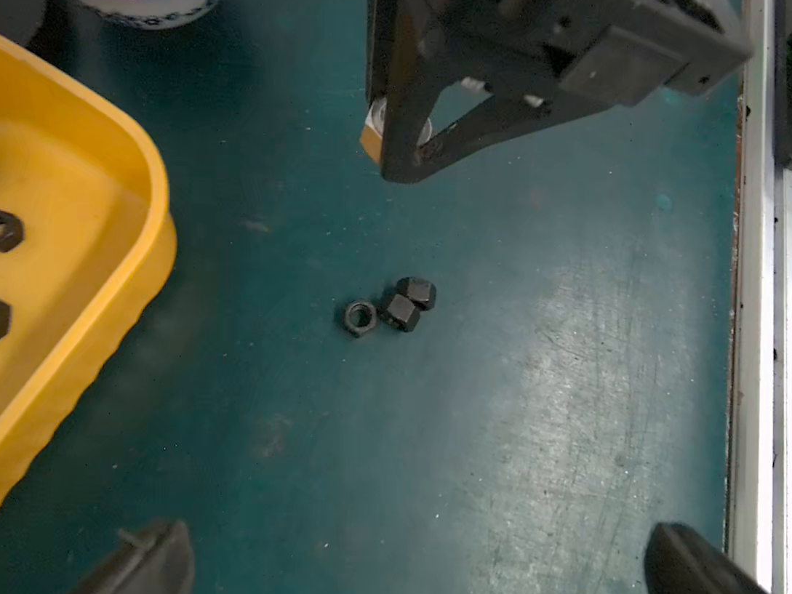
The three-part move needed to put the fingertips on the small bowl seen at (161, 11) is 13.7cm left, 8.8cm up and 23.0cm forward.
